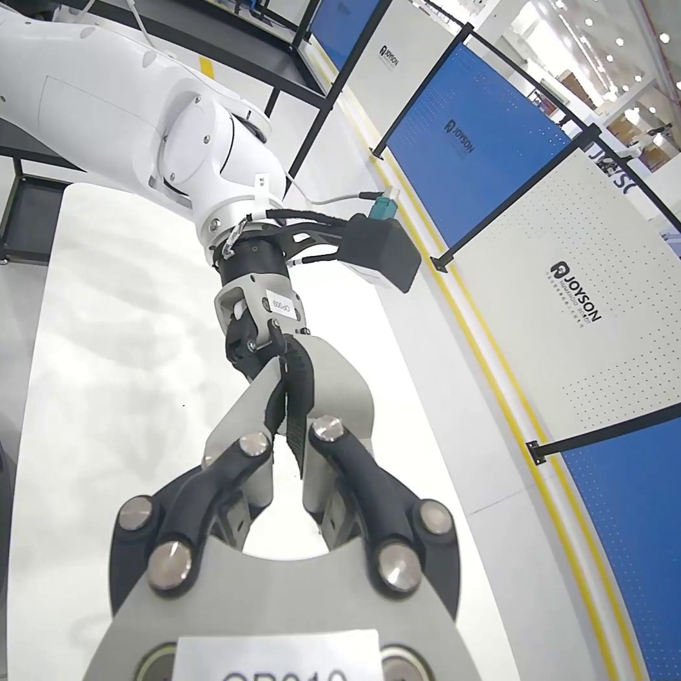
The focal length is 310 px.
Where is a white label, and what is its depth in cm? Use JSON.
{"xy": [344, 656], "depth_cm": 5.1}
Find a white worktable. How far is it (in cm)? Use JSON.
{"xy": [132, 376], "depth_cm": 36.8}
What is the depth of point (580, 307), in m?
1.498
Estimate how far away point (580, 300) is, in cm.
149.8
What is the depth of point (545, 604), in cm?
128.7
